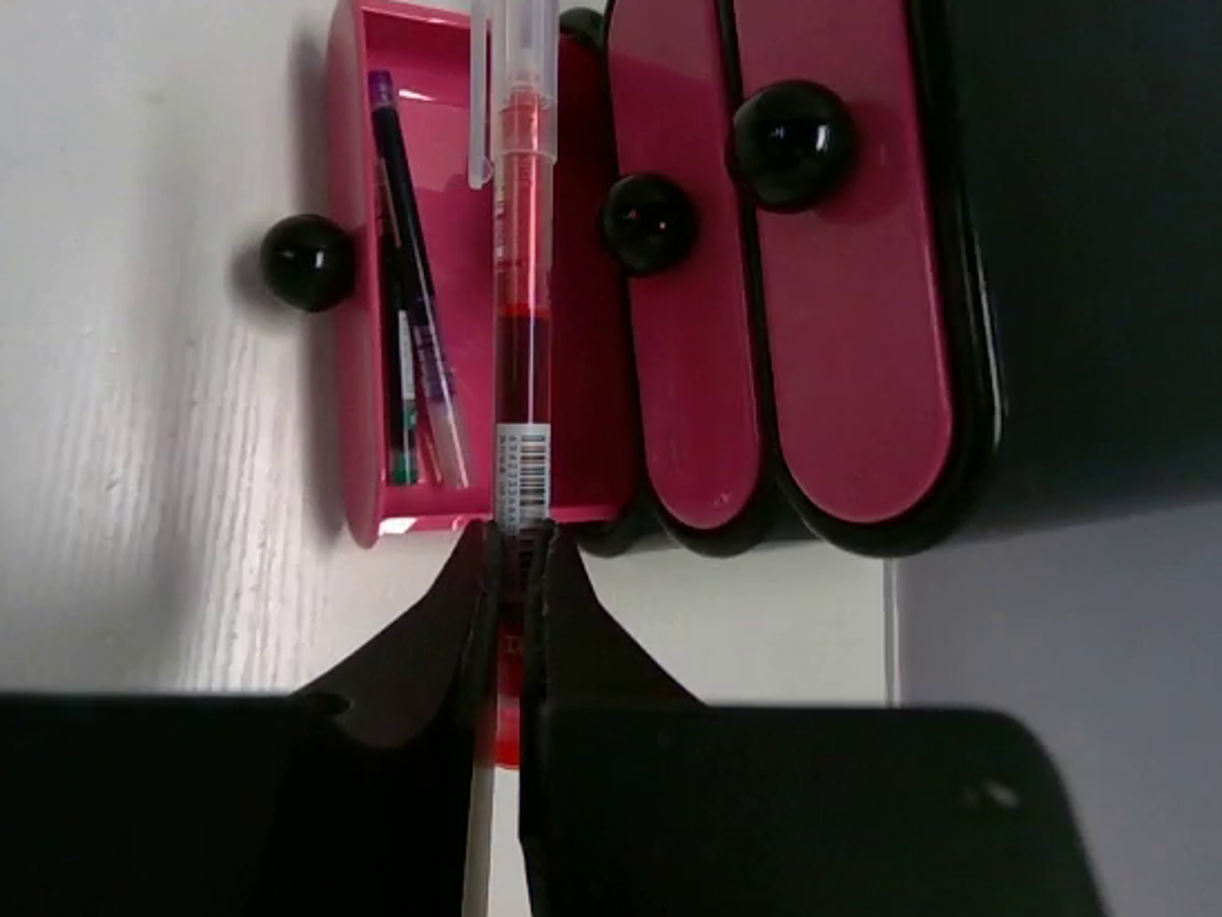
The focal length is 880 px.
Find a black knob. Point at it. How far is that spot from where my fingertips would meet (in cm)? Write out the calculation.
Where the fingertips would meet: at (523, 543), depth ≈ 14.9 cm
Black knob: at (794, 132), depth ≈ 19.5 cm
Ahead = object depth - fingertip depth = 19.5 - 14.9 = 4.6 cm
Right of the fingertips ≈ 5.9 cm
Down from the fingertips ≈ -8.7 cm
Distance = √(ahead² + right² + down²) = √(4.6² + 5.9² + (-8.7)²) = 11.5 cm
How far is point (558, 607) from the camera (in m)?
0.103
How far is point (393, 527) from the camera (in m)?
0.262
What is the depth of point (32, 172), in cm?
25.2
